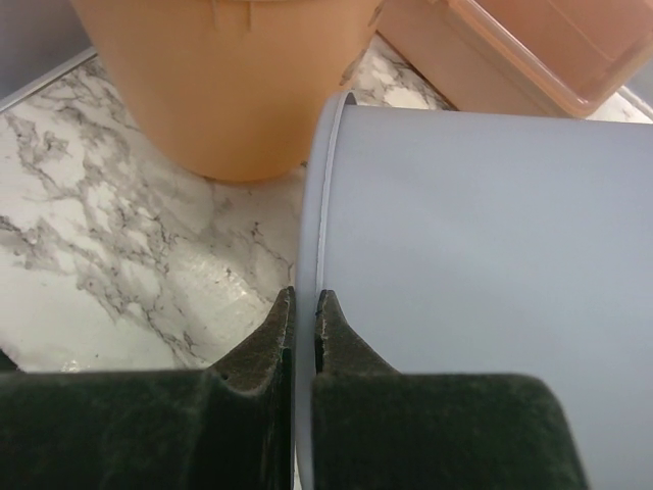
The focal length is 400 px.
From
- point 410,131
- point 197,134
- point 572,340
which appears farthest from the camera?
point 197,134

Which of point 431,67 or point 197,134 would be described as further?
point 431,67

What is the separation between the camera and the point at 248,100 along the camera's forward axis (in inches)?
10.09

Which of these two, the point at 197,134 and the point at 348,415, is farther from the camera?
the point at 197,134

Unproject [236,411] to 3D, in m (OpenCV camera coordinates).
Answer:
(-0.011, 0.019, 0.045)

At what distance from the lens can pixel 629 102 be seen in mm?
541

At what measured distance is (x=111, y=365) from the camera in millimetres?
328

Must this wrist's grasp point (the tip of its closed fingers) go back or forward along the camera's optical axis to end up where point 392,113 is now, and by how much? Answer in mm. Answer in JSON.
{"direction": "forward", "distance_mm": 36}

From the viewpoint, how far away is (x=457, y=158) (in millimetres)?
167

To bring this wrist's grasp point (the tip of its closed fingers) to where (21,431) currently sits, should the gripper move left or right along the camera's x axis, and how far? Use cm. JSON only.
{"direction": "left", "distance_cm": 1.8}

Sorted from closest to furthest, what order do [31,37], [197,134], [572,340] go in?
1. [572,340]
2. [197,134]
3. [31,37]

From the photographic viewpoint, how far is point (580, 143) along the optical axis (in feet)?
0.564

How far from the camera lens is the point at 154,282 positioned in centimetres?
35.5

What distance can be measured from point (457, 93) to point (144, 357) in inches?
16.62

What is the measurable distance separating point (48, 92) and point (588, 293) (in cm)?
47.8

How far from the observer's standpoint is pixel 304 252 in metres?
0.147

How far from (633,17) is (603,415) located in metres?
0.317

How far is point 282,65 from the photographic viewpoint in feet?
0.763

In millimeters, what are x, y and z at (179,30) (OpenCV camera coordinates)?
(-76, -110, 200)

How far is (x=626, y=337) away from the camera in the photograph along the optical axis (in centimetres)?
14.1

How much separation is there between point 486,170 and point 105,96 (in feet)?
1.295

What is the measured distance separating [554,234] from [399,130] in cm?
7.7

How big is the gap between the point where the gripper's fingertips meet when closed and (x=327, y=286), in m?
0.008

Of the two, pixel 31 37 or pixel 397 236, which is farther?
pixel 31 37

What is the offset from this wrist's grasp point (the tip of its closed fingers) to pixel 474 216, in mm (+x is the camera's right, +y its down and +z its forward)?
(62, -32, 6)

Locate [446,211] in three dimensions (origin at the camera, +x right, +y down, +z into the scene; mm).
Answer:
(46, -14, 157)

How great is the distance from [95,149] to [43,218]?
0.080 meters
